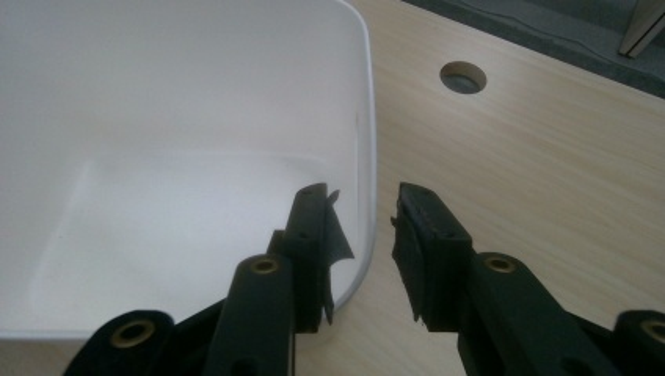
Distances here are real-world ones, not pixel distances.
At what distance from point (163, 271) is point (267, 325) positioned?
234 millimetres

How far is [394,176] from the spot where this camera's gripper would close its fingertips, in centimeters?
19.9

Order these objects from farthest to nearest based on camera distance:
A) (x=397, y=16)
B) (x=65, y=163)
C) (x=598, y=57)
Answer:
(x=598, y=57), (x=397, y=16), (x=65, y=163)

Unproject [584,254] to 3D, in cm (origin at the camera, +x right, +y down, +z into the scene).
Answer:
(20.0, 5.3, 26.8)

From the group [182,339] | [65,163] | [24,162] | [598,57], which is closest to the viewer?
[182,339]

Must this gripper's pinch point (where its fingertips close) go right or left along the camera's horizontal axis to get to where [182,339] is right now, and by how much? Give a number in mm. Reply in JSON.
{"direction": "left", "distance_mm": 36}

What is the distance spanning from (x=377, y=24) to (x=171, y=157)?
0.280 metres

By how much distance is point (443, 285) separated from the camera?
74 mm

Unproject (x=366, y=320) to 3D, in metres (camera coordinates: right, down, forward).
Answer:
(0.025, 0.096, 0.246)

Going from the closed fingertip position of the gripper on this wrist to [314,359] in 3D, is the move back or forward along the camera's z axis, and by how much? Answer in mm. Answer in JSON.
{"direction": "forward", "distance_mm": 122}

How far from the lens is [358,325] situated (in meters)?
0.245

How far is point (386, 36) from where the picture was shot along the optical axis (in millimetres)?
397

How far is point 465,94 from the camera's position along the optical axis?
352 mm

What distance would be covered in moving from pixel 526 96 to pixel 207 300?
0.354 m

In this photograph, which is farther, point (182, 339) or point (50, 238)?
point (50, 238)

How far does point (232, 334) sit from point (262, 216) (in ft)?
0.731

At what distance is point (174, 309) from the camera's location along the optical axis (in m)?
0.239

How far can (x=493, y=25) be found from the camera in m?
1.315

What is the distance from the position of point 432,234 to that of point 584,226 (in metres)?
0.278

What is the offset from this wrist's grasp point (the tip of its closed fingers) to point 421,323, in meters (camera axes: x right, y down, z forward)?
(0.055, 0.091, 0.132)

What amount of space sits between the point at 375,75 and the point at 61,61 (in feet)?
0.904

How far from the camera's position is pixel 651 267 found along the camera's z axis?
10.37 inches

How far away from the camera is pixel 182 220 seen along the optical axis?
27.5cm

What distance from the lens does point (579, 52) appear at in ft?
4.052

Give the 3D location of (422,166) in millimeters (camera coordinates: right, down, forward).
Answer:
(82, -19, 310)

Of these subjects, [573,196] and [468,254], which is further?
[573,196]
